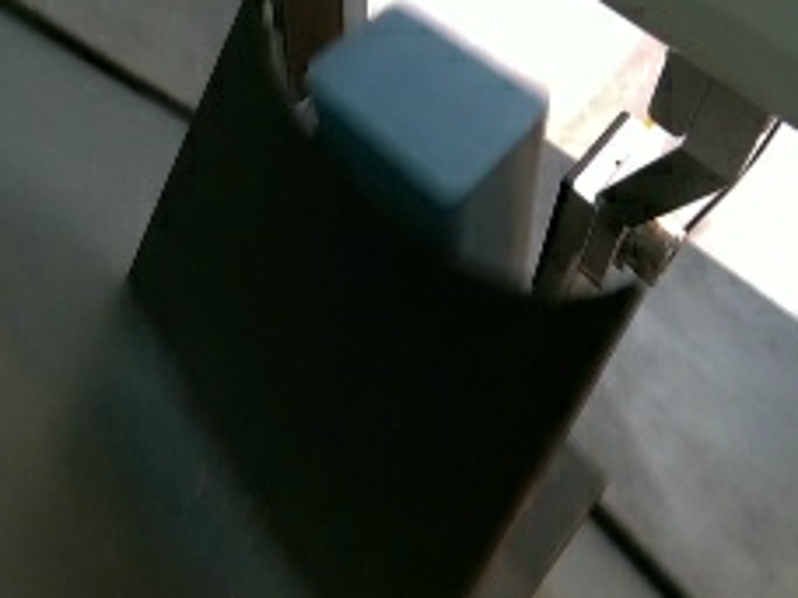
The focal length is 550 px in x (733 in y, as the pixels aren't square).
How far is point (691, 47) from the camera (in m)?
0.07
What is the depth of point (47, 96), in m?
0.24
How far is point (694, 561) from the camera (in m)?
0.28
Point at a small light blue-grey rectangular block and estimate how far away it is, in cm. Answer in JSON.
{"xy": [442, 134], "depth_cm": 11.5}
